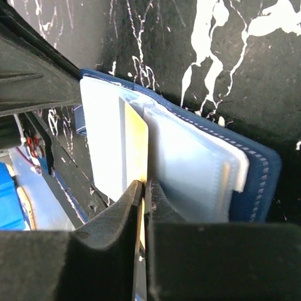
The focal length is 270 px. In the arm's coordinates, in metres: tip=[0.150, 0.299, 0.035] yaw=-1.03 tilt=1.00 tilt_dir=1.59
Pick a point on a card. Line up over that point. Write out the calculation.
Card: pixel (136, 151)
Spot straight below the gripper: (172, 173)
Error right in the image ≈ -0.017 m
Error up in the image ≈ 0.013 m
Image right, in the arm's axes = (cos(yaw), sin(yaw)) = (cos(-1.03), sin(-1.03)) = (0.515, -0.857)
Image up, in the arm's axes = (-sin(yaw), cos(yaw)) = (0.857, 0.515)
Move = error right · image right + error up · image up = -0.017 · (0.515, -0.857) + 0.013 · (0.857, 0.515) = (0.002, 0.021) m
New position = tip + move = (0.150, 0.299) + (0.002, 0.021) = (0.152, 0.320) m
Length of the move = √(0.002² + 0.021²) = 0.021 m
Lined up to begin with (within 0.02 m)? 0.021 ≥ 0.02, so no
